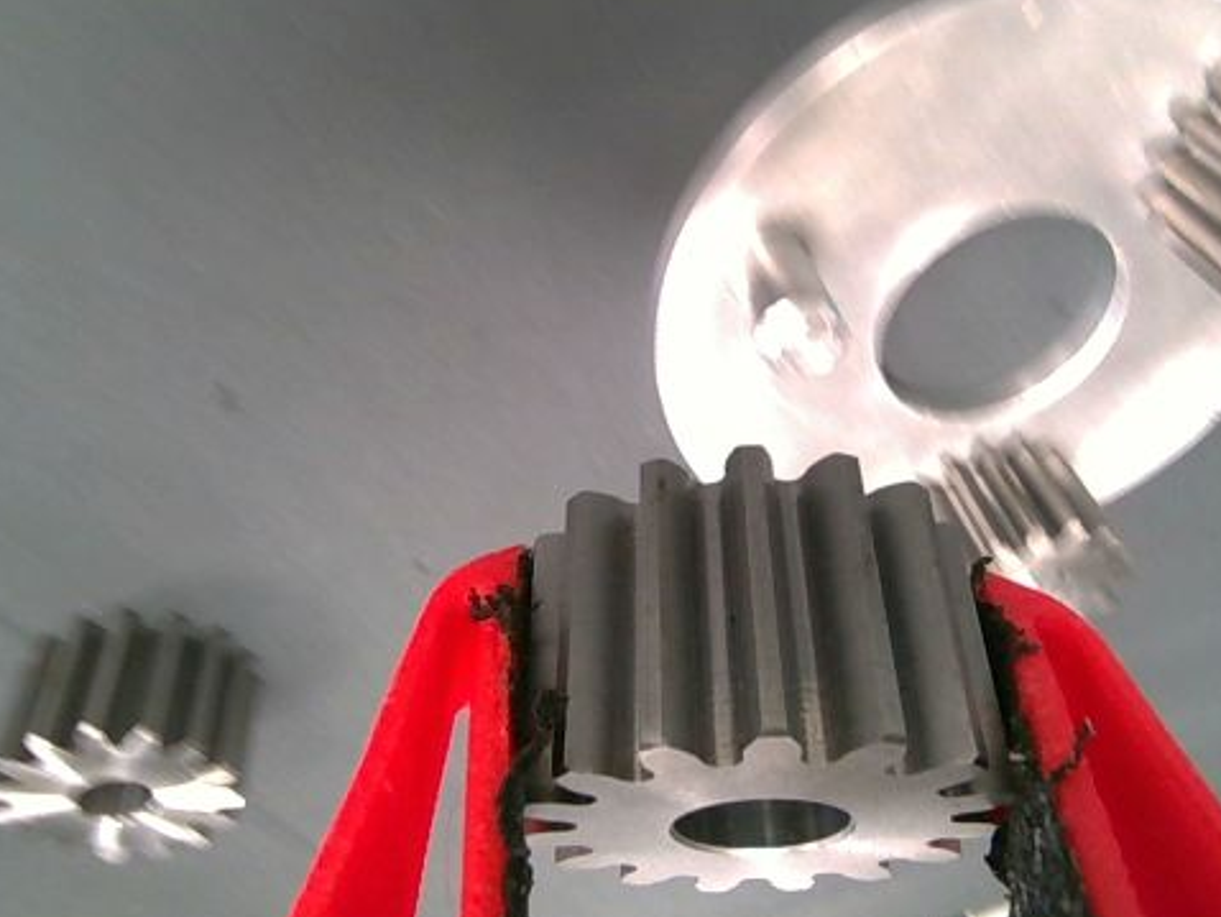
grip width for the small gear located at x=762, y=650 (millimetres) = 36
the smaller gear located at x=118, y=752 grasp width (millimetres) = 48
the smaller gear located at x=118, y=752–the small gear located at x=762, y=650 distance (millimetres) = 178
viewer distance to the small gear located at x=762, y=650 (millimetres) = 75
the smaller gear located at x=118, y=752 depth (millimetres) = 198
